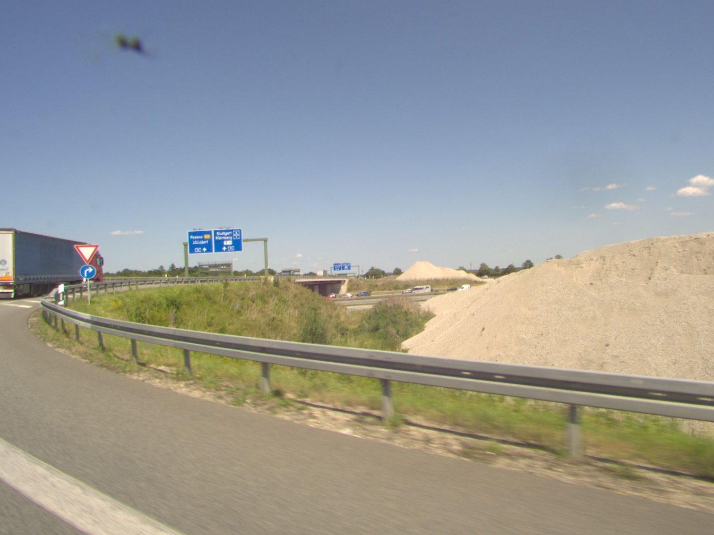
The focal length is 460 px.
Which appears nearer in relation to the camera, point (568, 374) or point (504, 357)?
point (568, 374)

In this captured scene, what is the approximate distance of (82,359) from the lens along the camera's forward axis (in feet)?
29.8

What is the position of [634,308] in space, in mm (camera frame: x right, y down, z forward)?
(15587, 2188, 25213)

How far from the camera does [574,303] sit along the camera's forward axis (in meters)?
28.2

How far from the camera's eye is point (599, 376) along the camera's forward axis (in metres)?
22.6

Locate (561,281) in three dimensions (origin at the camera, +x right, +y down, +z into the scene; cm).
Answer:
(1406, 91, 3114)

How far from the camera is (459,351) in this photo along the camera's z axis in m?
31.5

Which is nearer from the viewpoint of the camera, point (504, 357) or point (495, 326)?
point (504, 357)

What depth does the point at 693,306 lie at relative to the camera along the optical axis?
23488mm

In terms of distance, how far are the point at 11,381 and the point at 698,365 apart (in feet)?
82.4

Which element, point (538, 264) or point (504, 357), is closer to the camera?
point (504, 357)

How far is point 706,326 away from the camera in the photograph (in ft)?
72.8

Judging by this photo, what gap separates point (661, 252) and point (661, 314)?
5.80m

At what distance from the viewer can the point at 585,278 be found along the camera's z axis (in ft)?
98.3

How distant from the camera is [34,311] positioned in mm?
20170

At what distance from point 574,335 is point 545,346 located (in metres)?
1.74

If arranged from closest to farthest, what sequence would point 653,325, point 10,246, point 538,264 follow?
point 653,325
point 10,246
point 538,264

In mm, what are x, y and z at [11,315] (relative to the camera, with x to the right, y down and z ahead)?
(-12909, 1729, 18045)

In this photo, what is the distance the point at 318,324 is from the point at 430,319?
50.6 feet

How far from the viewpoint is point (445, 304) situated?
193 ft

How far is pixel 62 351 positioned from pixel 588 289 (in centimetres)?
2795

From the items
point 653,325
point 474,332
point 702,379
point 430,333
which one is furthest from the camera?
point 430,333

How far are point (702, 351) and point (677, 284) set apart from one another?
5114mm
